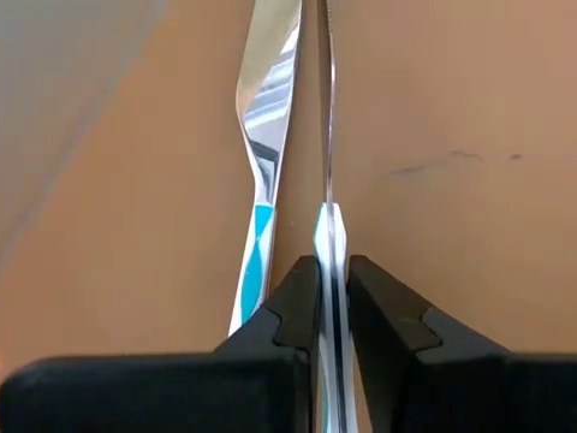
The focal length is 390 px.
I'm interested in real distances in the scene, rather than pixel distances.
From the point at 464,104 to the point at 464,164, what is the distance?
18 mm

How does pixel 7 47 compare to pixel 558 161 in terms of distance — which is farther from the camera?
pixel 7 47

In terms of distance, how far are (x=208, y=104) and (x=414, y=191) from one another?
0.068 meters

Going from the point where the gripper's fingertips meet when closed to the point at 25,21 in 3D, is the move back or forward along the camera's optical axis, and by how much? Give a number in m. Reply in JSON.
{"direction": "forward", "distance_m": 0.023}

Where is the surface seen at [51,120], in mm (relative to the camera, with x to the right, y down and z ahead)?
(-79, -32, 128)

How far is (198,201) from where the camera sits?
120 millimetres

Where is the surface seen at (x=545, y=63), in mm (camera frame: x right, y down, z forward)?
(74, -44, 110)

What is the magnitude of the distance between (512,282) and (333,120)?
68 millimetres

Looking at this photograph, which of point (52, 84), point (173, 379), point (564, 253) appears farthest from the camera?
point (52, 84)

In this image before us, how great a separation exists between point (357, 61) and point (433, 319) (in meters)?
0.081

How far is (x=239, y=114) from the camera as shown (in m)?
0.118

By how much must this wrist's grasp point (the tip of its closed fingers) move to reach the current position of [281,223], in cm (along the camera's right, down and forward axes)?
(-1.3, -1.6, 0.7)

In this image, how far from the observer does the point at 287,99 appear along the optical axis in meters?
0.115

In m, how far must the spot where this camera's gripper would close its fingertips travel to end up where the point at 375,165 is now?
0.036

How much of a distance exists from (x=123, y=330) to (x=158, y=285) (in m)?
0.018

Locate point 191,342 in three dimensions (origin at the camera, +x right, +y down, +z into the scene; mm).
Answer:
(-29, 38, 118)

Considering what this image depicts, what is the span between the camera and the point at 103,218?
12.4 centimetres

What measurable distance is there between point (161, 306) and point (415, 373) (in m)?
0.084

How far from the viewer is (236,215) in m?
0.119

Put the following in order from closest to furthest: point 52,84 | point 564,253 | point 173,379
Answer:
point 173,379 < point 564,253 < point 52,84

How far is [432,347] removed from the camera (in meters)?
0.060

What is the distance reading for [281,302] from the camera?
7.5cm

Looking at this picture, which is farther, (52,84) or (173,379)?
(52,84)

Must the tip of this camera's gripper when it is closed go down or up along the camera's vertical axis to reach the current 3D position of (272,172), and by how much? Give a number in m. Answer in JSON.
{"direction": "up", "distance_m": 0.031}

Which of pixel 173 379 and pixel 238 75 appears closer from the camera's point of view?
pixel 173 379

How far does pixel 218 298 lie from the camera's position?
11.8 cm

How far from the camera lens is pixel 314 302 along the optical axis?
76 mm
